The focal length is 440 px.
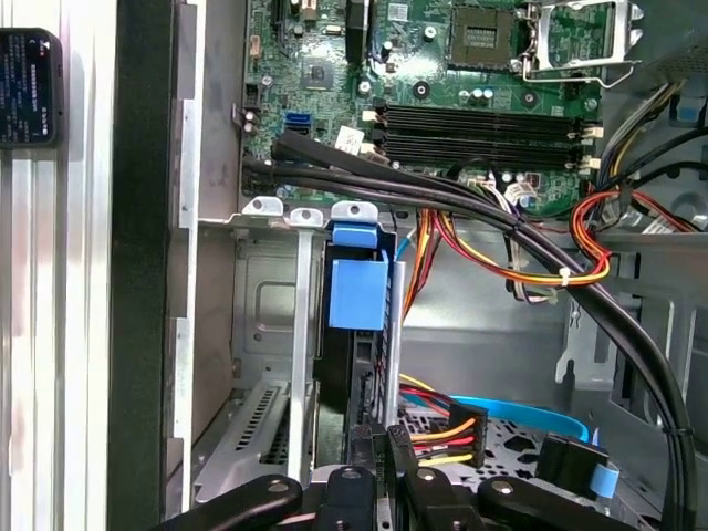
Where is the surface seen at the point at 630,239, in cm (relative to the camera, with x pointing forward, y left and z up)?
(25.8, -16.4, 1.8)

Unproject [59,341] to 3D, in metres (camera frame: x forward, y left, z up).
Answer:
(0.322, 0.220, -0.053)

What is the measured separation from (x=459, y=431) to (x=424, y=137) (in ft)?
0.641

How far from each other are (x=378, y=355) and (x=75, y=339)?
0.262 meters

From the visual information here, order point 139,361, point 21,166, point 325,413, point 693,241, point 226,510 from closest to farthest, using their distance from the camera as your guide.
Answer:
point 226,510, point 139,361, point 325,413, point 693,241, point 21,166

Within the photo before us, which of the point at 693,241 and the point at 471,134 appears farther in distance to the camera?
the point at 471,134

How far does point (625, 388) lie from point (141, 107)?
35.2cm

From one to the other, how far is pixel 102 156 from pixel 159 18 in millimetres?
207

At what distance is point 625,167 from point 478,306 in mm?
142

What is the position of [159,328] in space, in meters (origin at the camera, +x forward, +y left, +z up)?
(0.149, 0.066, -0.020)

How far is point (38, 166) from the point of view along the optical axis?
1.028 ft

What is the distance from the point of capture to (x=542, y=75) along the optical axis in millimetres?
298

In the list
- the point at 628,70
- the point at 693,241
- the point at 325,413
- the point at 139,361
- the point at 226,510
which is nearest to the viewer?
the point at 226,510

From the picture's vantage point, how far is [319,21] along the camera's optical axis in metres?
0.294

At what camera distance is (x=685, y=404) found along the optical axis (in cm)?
21.4

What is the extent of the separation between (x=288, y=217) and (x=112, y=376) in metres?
0.083

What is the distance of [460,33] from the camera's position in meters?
0.296

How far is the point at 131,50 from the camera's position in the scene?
0.143 m

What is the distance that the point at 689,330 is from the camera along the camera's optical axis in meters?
0.212

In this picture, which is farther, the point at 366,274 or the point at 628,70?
the point at 628,70

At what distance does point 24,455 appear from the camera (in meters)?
0.327

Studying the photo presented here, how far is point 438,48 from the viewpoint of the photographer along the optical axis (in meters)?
0.297

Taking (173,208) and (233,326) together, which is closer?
(173,208)
